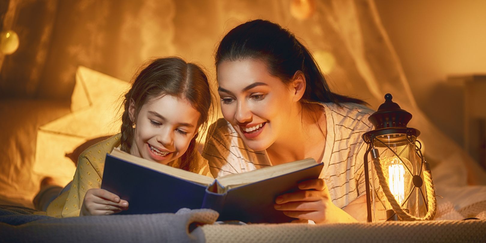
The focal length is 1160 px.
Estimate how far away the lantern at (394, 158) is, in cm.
213.0
